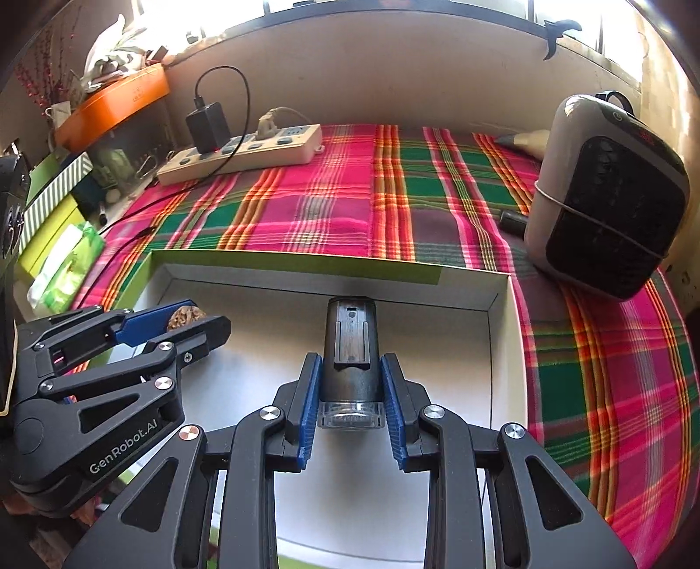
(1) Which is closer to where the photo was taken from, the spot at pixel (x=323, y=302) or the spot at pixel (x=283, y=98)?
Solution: spot at pixel (x=323, y=302)
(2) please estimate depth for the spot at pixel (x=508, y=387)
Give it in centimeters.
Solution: 10.0
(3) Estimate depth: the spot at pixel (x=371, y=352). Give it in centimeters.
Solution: 11.8
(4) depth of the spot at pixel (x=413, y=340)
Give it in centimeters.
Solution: 14.0
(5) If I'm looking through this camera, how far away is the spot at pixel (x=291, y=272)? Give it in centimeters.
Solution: 15.1
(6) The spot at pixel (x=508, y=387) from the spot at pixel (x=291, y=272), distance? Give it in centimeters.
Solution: 12.8
